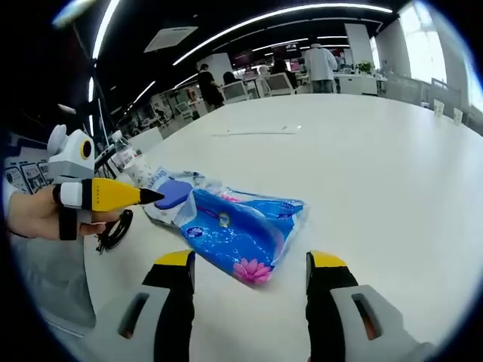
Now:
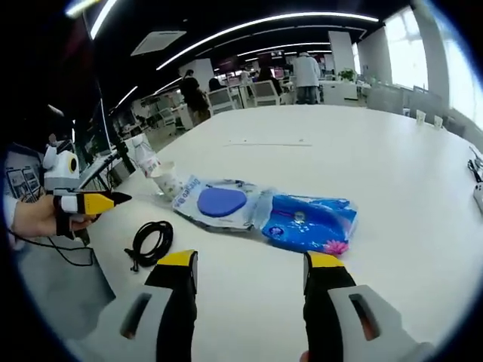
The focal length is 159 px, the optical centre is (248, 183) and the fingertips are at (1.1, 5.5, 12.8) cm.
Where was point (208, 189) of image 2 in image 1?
[169, 181]
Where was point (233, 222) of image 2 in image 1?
[166, 215]
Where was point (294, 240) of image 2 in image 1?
[209, 249]
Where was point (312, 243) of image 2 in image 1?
[229, 256]
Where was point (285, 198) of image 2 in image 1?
[206, 194]
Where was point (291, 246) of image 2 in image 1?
[204, 254]
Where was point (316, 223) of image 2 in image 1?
[241, 231]
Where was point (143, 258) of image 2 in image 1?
[106, 240]
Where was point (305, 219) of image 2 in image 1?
[229, 223]
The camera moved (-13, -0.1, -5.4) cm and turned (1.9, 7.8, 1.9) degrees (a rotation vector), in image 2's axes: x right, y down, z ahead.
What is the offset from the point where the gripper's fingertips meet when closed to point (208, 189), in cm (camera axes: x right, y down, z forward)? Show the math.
In image 1: (169, 181)
Lens distortion: too large to triangulate
Depth by eye ≈ 34.9 cm
Right of the camera ≈ -9.0 cm
Down from the camera ≈ 1.4 cm
Offset = (right, down, depth) − fingertips = (-9.0, 1.4, 34.9) − (1.1, 5.5, 12.8) = (-10.1, -4.1, 22.1) cm
If I closed now, would that point be between the fingertips? no
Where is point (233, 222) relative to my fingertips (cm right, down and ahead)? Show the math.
In image 1: (166, 215)
Lens distortion: too large to triangulate
Depth by eye ≈ 26.0 cm
Right of the camera = (x − centre x) × depth ÷ focal length = (233 − 248) × 26.0 ÷ 159 = -2.5 cm
Down from the camera = (y − centre y) × depth ÷ focal length = (222 − 183) × 26.0 ÷ 159 = 6.4 cm
Offset = (right, down, depth) − fingertips = (-2.5, 6.4, 26.0) − (1.1, 5.5, 12.8) = (-3.6, 0.9, 13.2) cm
If I closed now, would that point be between the fingertips? no
